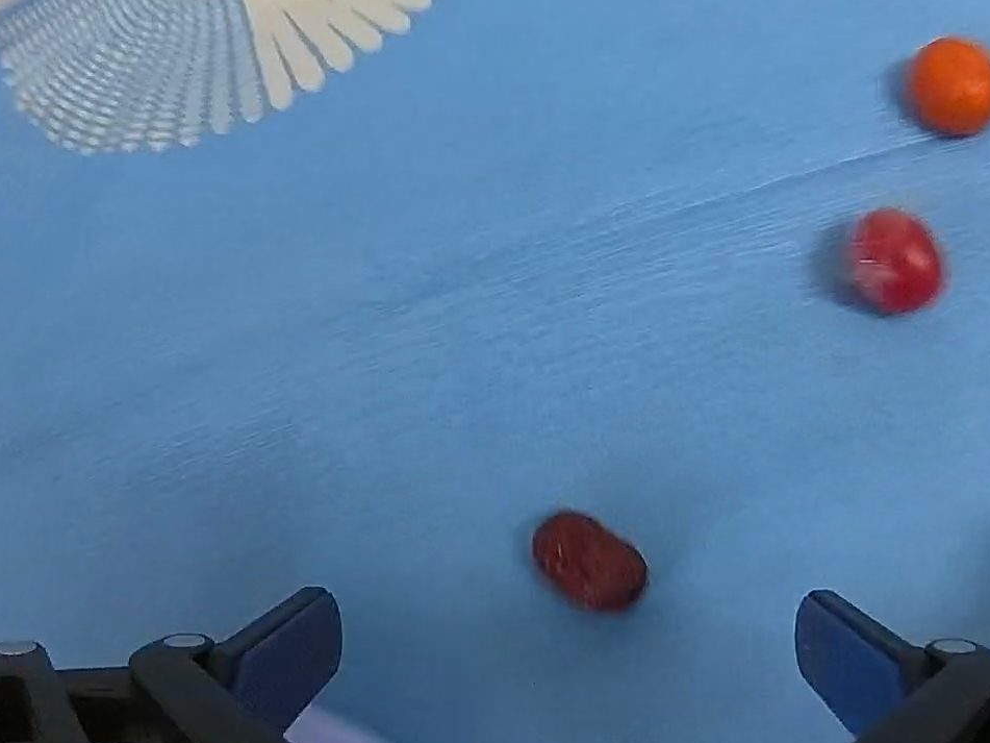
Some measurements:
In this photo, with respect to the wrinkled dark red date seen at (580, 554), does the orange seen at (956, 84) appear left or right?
right
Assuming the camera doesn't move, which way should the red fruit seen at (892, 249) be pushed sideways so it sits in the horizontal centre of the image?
left
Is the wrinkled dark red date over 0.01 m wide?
yes
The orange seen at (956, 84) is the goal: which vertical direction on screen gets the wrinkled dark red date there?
up
